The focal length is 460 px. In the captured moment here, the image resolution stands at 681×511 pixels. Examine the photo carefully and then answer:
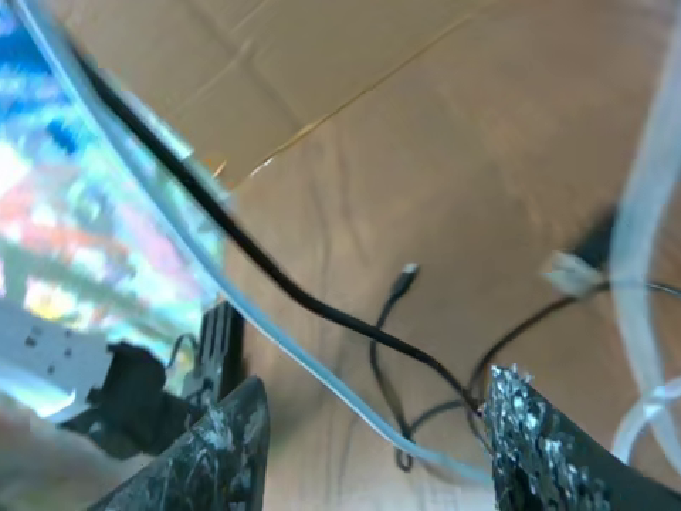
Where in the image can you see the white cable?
[301, 356]

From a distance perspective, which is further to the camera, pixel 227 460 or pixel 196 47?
pixel 196 47

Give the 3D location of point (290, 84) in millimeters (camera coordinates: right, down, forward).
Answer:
(-90, -309, 836)

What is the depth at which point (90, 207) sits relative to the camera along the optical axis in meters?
0.989

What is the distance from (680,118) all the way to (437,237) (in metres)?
0.253

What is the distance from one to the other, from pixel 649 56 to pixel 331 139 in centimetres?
48.5

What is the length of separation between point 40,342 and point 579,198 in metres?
0.488

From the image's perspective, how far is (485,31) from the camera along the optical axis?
70.9cm

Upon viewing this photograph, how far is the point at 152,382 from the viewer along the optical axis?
44.8cm

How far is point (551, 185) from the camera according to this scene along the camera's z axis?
1.481 feet

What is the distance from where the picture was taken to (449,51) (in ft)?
2.443

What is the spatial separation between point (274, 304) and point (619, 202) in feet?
1.384

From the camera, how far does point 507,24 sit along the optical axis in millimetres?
684

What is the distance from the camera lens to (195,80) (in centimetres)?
82.0

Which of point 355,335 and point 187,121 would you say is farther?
point 187,121

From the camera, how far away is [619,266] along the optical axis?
359 mm

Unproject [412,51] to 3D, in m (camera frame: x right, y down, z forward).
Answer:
(0.128, -0.363, 0.812)

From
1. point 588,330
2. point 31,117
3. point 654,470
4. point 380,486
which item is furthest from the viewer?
point 31,117
